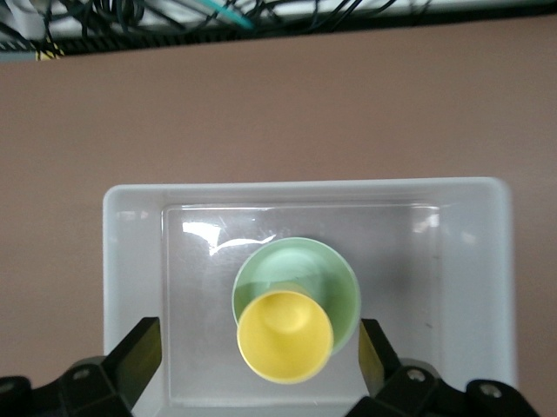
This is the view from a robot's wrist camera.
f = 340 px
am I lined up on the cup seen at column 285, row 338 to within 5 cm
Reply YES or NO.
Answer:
NO
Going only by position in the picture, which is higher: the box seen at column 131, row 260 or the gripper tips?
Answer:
the box seen at column 131, row 260
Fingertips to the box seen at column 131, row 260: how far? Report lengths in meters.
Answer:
0.184 m
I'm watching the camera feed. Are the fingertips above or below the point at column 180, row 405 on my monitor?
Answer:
above
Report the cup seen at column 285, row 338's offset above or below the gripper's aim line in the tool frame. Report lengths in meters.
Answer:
0.076 m down
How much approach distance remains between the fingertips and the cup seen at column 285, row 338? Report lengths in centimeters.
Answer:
16.1 cm
